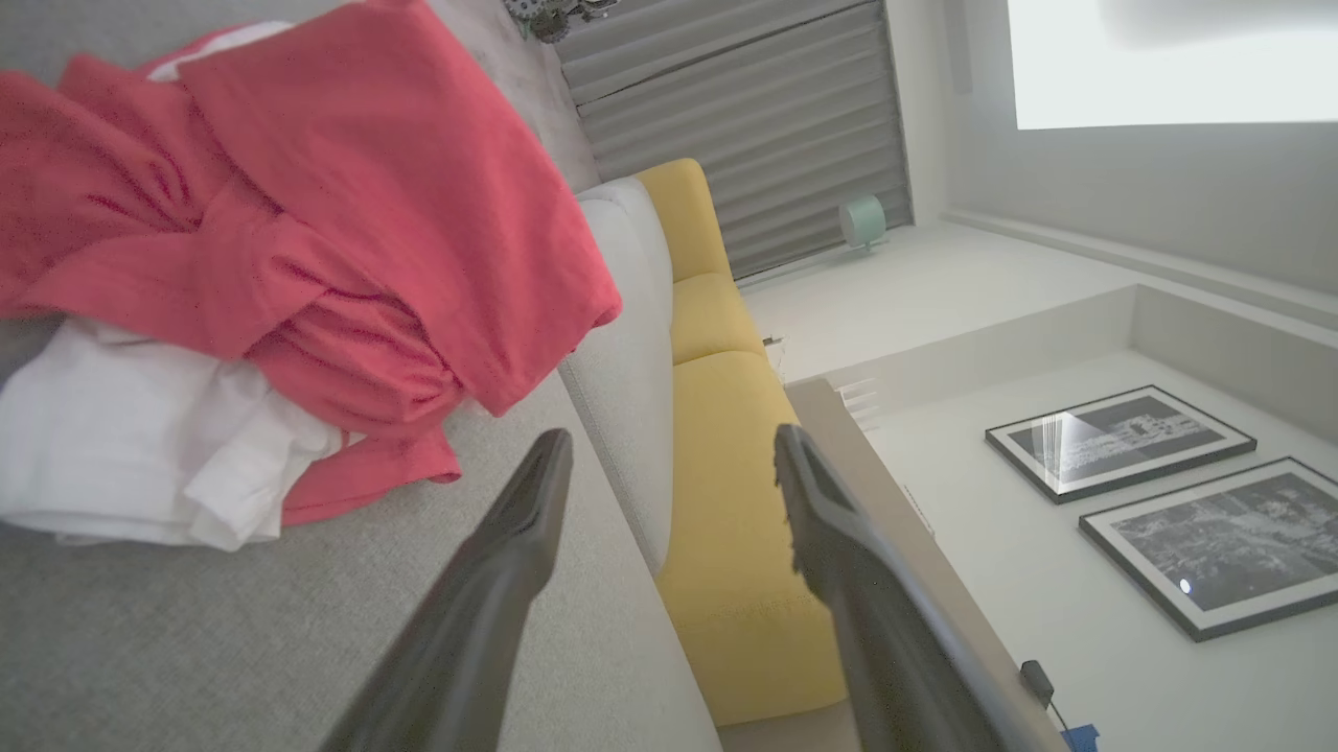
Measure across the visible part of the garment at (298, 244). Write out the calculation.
Physical size ~ 16.4 cm
Edge pixels: (259, 41), (349, 508)
Apparent size = sqrt((349 - 259)**2 + (508 - 41)**2) = 476 px
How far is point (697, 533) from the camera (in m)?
1.007
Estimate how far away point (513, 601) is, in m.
0.075
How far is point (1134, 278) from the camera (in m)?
1.990
